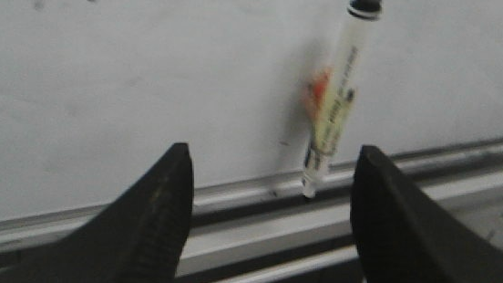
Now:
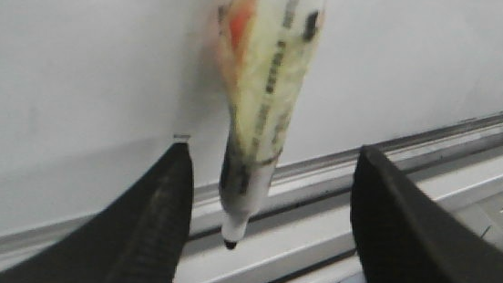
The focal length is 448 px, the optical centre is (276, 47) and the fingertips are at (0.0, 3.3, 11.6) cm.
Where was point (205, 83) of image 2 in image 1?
[299, 117]
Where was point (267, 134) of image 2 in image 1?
[329, 140]
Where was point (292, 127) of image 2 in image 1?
[341, 138]
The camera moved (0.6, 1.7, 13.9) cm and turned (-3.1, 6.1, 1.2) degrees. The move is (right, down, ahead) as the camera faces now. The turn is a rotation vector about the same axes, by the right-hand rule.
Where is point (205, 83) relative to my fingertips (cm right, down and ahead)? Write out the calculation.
In image 1: (299, 117)
Lens distortion: small
Corrected for the turn = (299, 117) rotated by (3.1, -6.1, -1.2) degrees = (252, 92)
Parallax in x = 252 - 205 = 47 px
Pixels from centre = 252 - 276 = -24 px
Depth = (focal length * move right - pixels from centre * move ahead) / parallax = (448 * 0.6 - (-24) * 13.9) / 47 = (268.8 - (-333.6)) / 47 = 602.4 / 47 = 12.8 cm
Right of the camera = (x - centre x) * depth / focal length = (205 - 276) * 12.8 / 448 = -2.0 cm
Down from the camera = (y - centre y) * depth / focal length = (83 - 47) * 12.8 / 448 = 1.0 cm
From the fingertips = (right, down, depth) - fingertips = (-2.0, 1.0, 12.8) - (0.0, 3.3, 11.6) = (-2.0, -2.3, 1.2) cm
Is that point where the fingertips would close? no
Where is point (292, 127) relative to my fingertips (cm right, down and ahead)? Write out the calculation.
In image 1: (341, 138)
Lens distortion: small, but the shift is too small to rely on once the turn is undone
Estimated depth: about 15.8 cm
Right of the camera = (x - centre x) * depth / focal length = (292 - 276) * 15.8 / 448 = 0.6 cm
Down from the camera = (y - centre y) * depth / focal length = (127 - 47) * 15.8 / 448 = 2.8 cm
From the fingertips = (right, down, depth) - fingertips = (0.6, 2.8, 15.8) - (0.0, 3.3, 11.6) = (0.6, -0.5, 4.2) cm
Is that point where the fingertips would close? no
